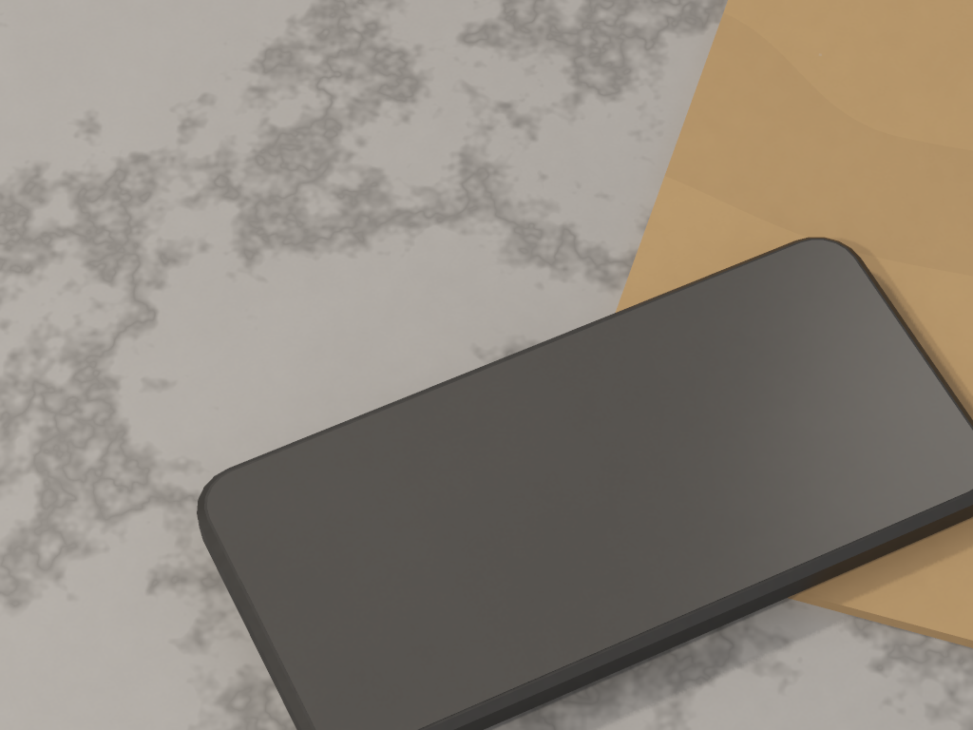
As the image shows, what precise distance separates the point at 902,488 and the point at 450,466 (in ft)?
0.276

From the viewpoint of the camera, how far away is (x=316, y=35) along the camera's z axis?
618mm

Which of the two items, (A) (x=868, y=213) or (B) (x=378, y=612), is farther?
(A) (x=868, y=213)

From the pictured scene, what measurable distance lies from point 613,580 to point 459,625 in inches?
1.16

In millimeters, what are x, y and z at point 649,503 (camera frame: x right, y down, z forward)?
(30, 26, 538)

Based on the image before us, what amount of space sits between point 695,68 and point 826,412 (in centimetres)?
9.7

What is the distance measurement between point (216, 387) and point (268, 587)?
0.178ft

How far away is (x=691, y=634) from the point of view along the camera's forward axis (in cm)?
52.8

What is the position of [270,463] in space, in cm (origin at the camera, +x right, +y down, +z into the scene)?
(-4.1, 1.8, 54.4)

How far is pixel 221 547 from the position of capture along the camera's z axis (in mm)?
534

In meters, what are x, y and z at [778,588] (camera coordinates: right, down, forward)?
(0.053, 0.041, 0.530)

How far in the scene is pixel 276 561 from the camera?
0.532 meters

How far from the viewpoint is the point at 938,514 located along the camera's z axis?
1.765 feet

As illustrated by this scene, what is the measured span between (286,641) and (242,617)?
1.2 centimetres

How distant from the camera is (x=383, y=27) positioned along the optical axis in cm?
61.9

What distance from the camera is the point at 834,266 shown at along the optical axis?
569 millimetres

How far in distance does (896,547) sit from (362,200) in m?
0.133

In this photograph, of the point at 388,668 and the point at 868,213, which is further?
the point at 868,213

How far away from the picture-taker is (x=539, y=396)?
0.552m

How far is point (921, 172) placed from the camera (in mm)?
592
